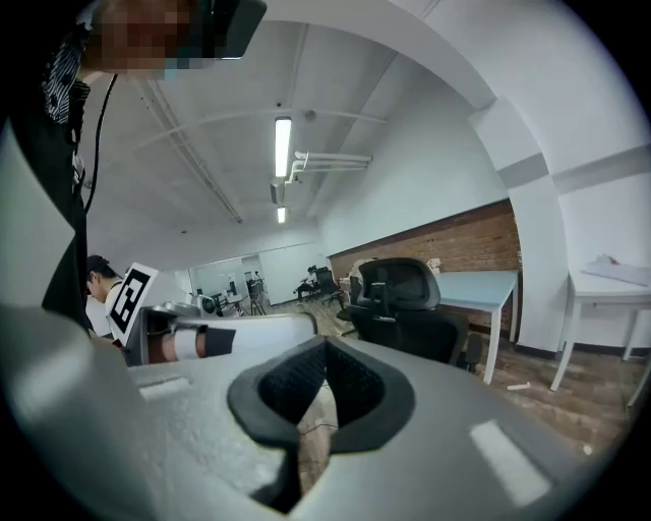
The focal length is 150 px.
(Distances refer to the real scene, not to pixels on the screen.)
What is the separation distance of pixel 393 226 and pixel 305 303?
3.932 meters

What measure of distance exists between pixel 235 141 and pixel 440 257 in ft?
12.053

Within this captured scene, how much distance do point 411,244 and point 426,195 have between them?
82.7 centimetres

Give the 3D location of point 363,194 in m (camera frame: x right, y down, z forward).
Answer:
(0.768, -1.316, 2.944)

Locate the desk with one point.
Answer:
(478, 291)

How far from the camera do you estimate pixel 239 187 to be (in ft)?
11.085

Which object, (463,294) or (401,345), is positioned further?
(463,294)

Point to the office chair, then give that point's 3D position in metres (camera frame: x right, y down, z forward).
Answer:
[407, 305], at (0.279, 0.160, 0.479)

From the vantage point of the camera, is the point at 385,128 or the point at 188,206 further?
the point at 188,206

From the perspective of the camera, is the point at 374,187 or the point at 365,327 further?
the point at 374,187

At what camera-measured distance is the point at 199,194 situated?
3.126m

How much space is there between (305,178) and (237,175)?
5.272 feet

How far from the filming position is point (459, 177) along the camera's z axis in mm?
1204

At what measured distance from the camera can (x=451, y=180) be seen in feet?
4.281

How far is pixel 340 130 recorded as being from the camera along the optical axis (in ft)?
7.154

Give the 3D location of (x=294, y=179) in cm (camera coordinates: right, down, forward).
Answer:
(-59.7, -151.1, 268.2)

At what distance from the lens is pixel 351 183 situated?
3255 mm

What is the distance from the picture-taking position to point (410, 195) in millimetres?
1909

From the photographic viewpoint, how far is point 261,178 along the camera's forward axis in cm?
329.0
